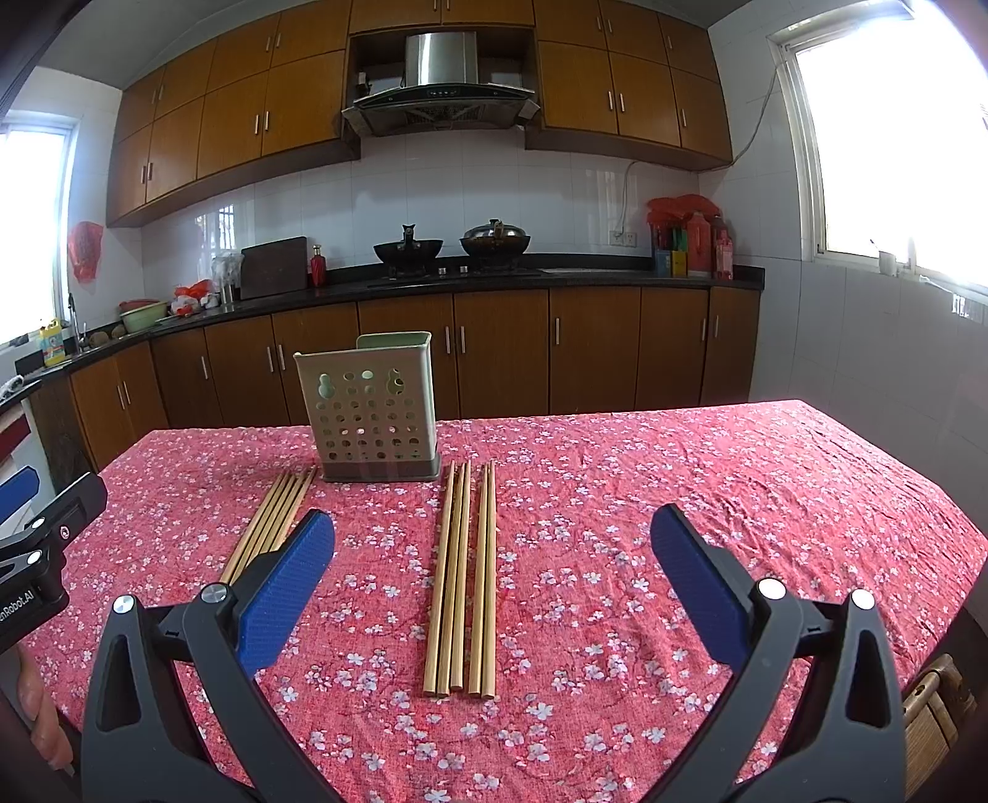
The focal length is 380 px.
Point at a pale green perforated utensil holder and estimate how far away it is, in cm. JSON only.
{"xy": [368, 397], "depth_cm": 35.1}
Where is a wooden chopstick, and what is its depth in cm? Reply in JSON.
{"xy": [451, 480], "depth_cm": 37.8}
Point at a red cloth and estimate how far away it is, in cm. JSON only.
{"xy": [609, 679], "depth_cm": 17.1}
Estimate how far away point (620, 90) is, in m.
1.33
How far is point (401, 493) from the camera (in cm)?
36.5
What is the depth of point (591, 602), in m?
0.23
